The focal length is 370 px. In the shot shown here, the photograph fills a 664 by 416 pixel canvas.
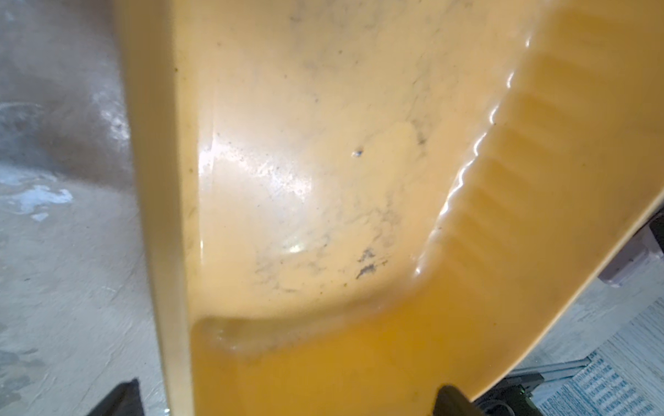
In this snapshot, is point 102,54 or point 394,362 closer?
point 102,54

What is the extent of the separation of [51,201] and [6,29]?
4.8 centimetres

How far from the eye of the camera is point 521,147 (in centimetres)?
16.7

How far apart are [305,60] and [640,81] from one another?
110 millimetres

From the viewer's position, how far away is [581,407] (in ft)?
2.38

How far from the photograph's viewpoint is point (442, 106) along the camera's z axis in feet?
0.50

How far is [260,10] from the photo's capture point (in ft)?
0.33

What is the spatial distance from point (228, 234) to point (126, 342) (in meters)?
0.07

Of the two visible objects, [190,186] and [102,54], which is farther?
[190,186]

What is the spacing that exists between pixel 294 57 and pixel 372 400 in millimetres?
159

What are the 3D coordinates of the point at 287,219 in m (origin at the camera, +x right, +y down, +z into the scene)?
(-0.019, 0.004, 0.152)

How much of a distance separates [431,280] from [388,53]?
0.13m

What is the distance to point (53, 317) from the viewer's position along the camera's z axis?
13.2cm

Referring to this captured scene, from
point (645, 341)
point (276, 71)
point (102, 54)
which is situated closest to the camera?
point (102, 54)

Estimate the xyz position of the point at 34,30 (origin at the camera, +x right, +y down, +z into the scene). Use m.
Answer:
(-0.072, -0.040, 0.081)

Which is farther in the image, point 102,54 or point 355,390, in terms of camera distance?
point 355,390

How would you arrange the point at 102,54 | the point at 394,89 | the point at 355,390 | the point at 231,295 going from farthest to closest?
the point at 355,390
the point at 231,295
the point at 394,89
the point at 102,54

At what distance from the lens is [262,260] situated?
15.9 cm

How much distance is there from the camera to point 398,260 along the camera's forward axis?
0.21 meters

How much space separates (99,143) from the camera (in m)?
0.10

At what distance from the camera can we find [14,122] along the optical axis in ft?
0.29

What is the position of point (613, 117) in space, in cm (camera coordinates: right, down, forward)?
(9.7, -3.0, 13.9)

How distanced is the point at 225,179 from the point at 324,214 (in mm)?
48
